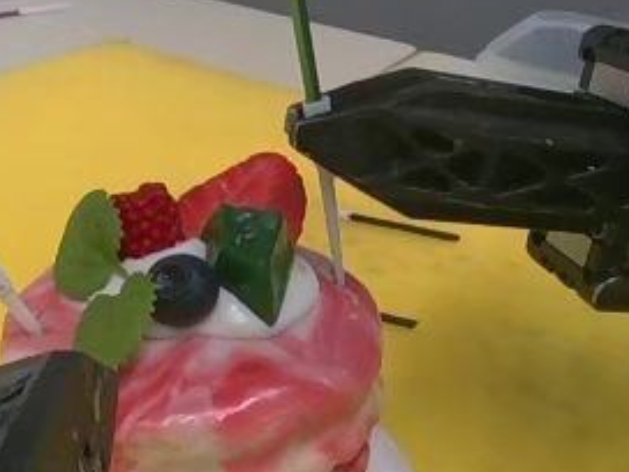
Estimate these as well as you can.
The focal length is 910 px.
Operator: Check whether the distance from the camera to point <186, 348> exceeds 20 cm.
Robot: No
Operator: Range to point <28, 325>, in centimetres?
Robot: Around 17.8 cm
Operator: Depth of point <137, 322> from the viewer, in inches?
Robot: Around 6.4 in
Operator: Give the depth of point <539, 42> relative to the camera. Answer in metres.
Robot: Around 0.529 m
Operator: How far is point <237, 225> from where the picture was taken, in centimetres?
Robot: Around 17.7 cm
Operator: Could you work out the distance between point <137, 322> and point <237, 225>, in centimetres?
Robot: Around 2.8 cm
